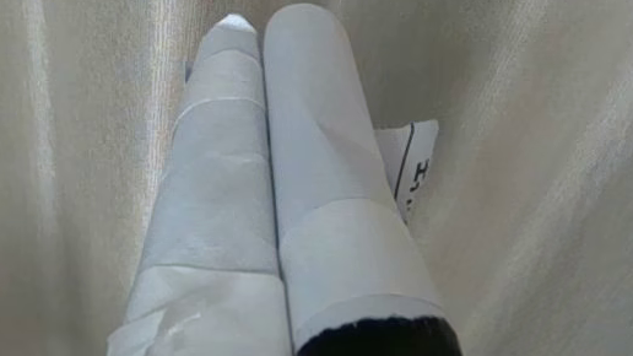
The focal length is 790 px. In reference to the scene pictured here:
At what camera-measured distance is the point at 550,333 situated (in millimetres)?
854

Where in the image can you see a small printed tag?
(411,158)

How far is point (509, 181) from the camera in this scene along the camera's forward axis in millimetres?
704

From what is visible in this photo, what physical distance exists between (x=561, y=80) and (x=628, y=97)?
0.053 m

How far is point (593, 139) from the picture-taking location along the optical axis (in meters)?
0.670

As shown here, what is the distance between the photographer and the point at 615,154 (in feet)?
2.226

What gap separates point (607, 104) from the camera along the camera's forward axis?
645 millimetres

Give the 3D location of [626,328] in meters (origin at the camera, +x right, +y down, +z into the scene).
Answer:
(0.294, 0.142, 0.836)

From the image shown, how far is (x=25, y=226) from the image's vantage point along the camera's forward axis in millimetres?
721

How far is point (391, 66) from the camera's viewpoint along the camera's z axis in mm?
608

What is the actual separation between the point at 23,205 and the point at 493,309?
1.535 feet

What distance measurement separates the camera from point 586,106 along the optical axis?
647 mm

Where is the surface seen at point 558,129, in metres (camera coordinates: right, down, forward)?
(0.189, -0.041, 0.663)
